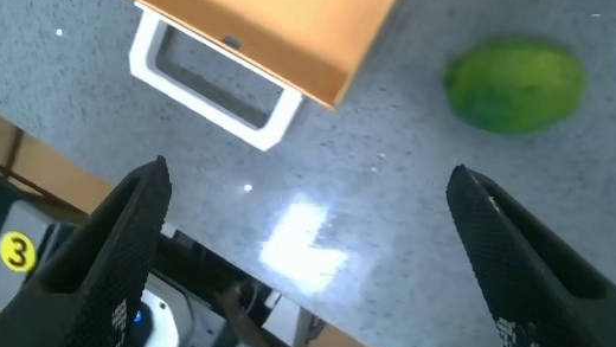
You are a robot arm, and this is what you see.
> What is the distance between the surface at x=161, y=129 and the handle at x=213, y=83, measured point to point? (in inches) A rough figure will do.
3 in.
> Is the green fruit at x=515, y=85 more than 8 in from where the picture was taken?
Yes.
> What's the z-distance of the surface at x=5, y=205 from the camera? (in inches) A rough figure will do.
17 in.
